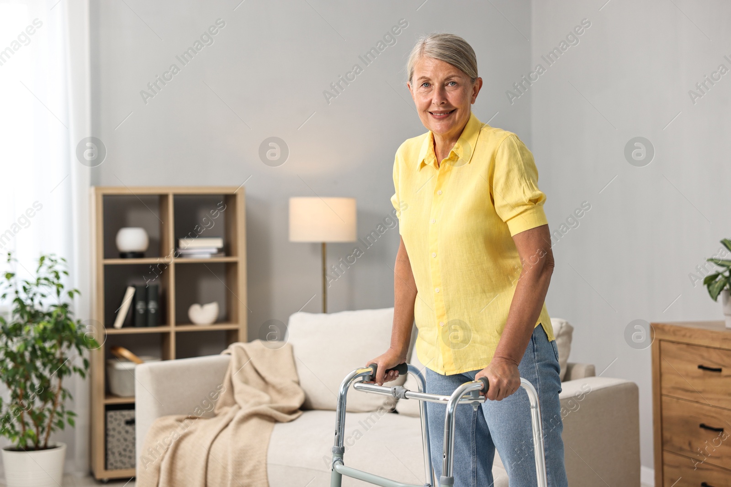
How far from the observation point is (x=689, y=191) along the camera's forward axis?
10.0 ft

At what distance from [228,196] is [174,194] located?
0.99 ft

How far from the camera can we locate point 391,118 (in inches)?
167

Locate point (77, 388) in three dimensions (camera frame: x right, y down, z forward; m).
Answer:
(-1.53, 0.77, 3.51)

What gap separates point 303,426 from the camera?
2.59 m

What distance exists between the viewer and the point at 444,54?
4.02 ft

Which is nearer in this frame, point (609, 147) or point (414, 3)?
point (609, 147)

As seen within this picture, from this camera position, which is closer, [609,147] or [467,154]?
[467,154]

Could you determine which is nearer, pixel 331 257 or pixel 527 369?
pixel 527 369

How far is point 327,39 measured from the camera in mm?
4102

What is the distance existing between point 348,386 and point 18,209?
2.93 meters

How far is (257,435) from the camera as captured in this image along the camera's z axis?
2.50 m

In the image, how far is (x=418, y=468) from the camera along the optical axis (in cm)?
212

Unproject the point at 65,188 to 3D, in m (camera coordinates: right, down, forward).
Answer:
(-1.63, -0.30, 3.59)

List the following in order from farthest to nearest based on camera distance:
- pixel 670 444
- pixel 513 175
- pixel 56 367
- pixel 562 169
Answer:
pixel 562 169 → pixel 56 367 → pixel 670 444 → pixel 513 175

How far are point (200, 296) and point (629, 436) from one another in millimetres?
2409

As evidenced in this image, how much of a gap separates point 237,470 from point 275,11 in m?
2.76

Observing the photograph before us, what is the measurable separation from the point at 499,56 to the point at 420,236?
11.2 feet

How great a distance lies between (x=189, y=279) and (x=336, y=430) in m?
2.71

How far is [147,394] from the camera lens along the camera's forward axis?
267 centimetres

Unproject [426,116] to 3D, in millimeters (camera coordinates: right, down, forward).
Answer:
(118, -248, 1280)

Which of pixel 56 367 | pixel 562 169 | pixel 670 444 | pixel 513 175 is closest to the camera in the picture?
pixel 513 175

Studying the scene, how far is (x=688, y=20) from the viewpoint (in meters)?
3.04
